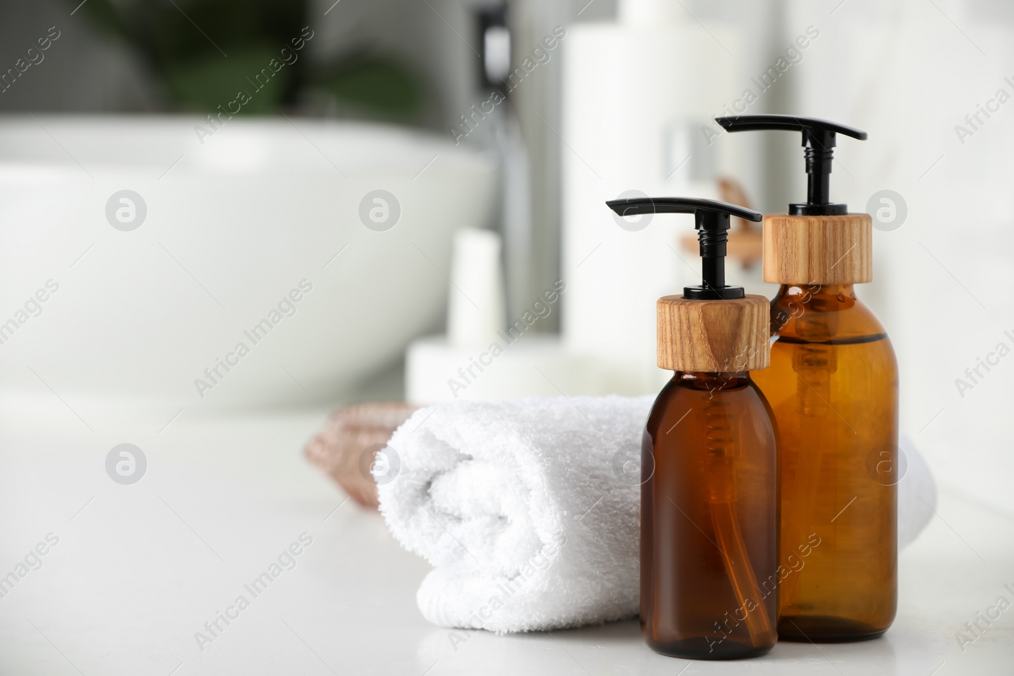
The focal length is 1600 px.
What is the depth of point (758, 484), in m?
0.569
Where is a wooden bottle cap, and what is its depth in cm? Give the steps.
Pixel: (714, 334)
Edges: (658, 334), (770, 334)
Size in the image = 770 − 658 = 112 px
Physical size ≈ 3.9 cm
Distance = focal length × physical size / size in the image = 1600 × 3.9 / 112 = 55.7 cm
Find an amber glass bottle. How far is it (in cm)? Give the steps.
Pixel: (708, 461)
Edges: (704, 202), (712, 656)
Size in the image = √((712 − 704)² + (656 − 202)²) = 454 px
Physical size ≈ 16.1 cm
Distance = focal length × physical size / size in the image = 1600 × 16.1 / 454 = 56.7 cm
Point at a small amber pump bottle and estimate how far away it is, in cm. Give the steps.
Pixel: (831, 407)
Edges: (806, 120), (847, 638)
Size in the image = √((847 − 806)² + (638 − 120)²) = 520 px
Physical size ≈ 19.3 cm
Distance = focal length × physical size / size in the image = 1600 × 19.3 / 520 = 59.4 cm
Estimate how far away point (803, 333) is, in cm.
59.5
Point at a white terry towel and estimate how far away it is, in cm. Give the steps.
Pixel: (528, 510)
Edges: (383, 510), (934, 502)
Size in the image = √((934 − 383)² + (510 − 502)²) = 551 px
Physical size ≈ 21.4 cm
Distance = focal length × physical size / size in the image = 1600 × 21.4 / 551 = 62.1 cm
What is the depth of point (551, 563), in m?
0.597
